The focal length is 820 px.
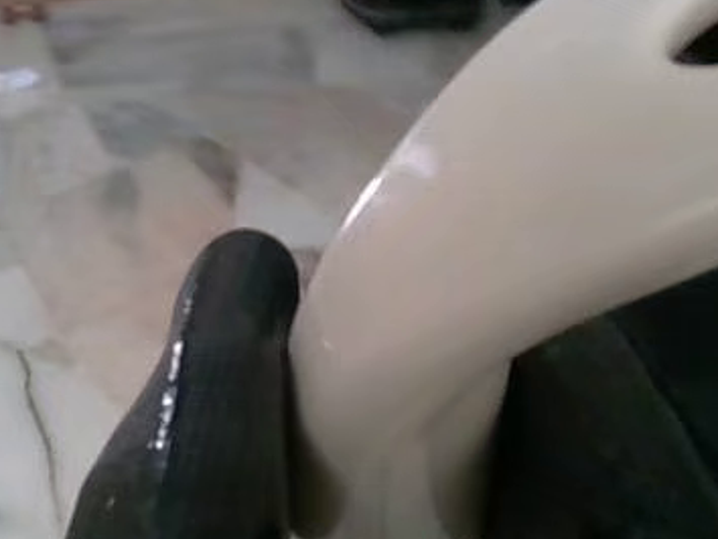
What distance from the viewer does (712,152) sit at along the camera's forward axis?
0.07 metres

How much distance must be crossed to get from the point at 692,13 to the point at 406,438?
0.137 ft

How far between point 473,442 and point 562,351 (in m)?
0.01

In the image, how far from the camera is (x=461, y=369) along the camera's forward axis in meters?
0.06

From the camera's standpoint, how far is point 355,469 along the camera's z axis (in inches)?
2.78

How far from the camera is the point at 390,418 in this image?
6.6 centimetres

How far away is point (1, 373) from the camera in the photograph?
1028 mm

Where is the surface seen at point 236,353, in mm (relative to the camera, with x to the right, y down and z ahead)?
(-10, 7, 67)

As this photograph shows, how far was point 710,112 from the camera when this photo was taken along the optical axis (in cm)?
6.8

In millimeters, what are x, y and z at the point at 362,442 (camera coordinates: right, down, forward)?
(0, 14, 68)

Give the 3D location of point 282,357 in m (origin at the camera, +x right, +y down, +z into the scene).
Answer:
(-0.007, 0.008, 0.072)

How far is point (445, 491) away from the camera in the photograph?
0.247ft

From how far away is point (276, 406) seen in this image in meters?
0.07

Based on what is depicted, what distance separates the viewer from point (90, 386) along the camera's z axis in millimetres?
1018
